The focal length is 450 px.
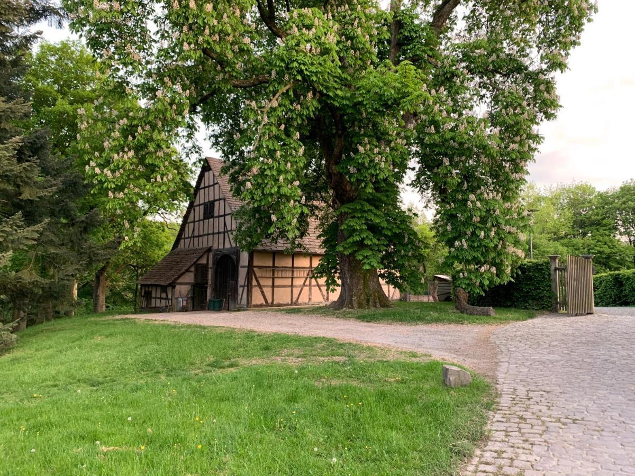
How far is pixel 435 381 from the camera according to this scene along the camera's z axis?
593 cm

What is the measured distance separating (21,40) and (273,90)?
32.8 ft

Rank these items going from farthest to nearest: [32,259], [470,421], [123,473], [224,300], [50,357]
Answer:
[224,300], [32,259], [50,357], [470,421], [123,473]

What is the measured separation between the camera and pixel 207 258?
25047 millimetres

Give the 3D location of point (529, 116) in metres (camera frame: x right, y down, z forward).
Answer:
(6.36, -3.65, 13.52)

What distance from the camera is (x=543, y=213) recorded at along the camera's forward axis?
51.4m

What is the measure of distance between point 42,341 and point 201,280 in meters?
12.6

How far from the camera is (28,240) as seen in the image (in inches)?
453

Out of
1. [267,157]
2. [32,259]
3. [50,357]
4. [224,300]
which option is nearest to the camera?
[50,357]

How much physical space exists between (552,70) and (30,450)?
15873 millimetres

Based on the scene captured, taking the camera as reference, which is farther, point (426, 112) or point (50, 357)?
point (426, 112)

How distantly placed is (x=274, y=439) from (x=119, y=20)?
1131 centimetres

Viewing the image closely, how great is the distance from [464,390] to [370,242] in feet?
30.1

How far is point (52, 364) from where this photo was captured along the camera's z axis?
8.81 meters

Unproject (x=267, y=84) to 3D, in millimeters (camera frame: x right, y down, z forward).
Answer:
(-1518, -4666, 13672)

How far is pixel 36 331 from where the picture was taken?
51.8 feet

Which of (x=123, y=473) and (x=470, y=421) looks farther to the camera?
(x=470, y=421)

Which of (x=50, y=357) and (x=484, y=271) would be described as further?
(x=484, y=271)

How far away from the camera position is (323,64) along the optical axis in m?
11.5

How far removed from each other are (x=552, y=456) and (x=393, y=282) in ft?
43.3

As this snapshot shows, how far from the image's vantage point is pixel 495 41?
14453 mm

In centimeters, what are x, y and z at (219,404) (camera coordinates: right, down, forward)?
(-110, 187, 505)

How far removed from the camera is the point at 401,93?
12328 millimetres
